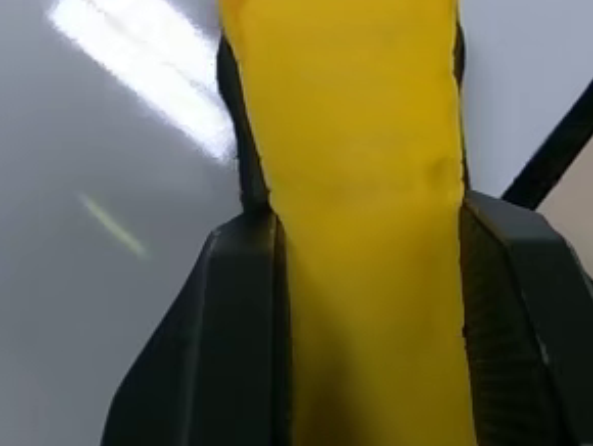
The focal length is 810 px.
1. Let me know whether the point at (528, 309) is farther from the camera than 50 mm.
yes
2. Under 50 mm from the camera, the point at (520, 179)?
no
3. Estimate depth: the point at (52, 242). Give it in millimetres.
I'd estimate 131 mm.
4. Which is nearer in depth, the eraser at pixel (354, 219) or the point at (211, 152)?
It's the eraser at pixel (354, 219).
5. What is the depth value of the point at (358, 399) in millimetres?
Close to 97 mm.
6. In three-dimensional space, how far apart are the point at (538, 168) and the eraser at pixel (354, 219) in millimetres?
Roughly 43 mm.
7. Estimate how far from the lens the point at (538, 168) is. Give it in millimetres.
The camera is 125 mm from the point at (538, 168).
